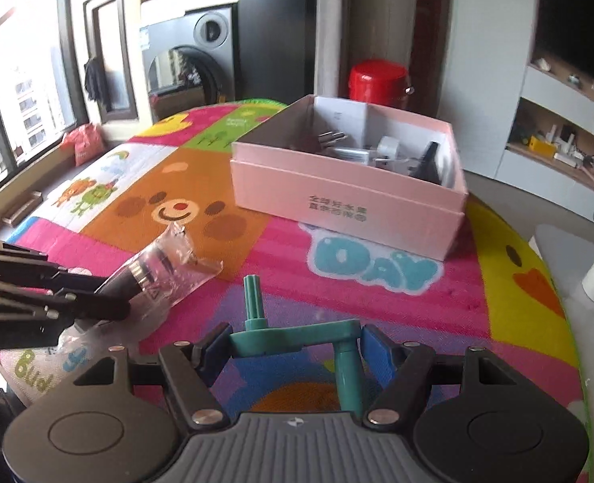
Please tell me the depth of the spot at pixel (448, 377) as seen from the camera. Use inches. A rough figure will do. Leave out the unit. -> 3
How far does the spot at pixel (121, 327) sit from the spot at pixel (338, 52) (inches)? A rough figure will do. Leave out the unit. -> 48
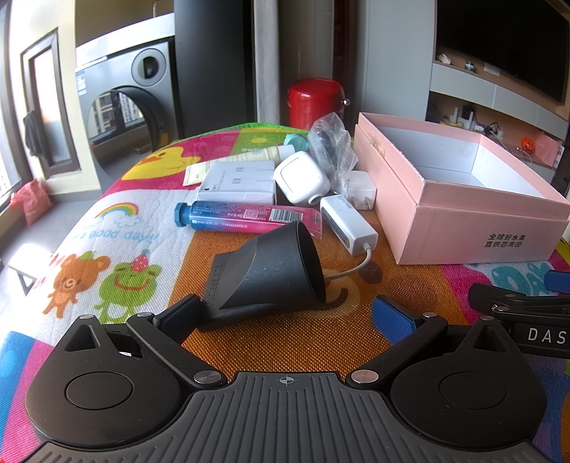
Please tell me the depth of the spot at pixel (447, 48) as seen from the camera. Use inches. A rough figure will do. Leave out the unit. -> 47
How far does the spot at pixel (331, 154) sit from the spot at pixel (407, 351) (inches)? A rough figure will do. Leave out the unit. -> 9
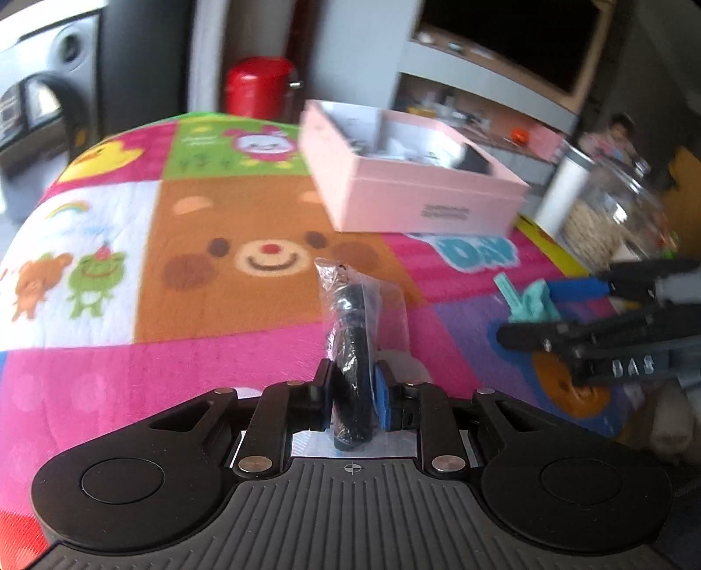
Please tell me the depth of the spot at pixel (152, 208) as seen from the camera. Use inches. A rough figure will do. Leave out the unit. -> 10
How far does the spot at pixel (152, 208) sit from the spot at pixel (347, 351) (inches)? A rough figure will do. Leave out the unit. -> 9
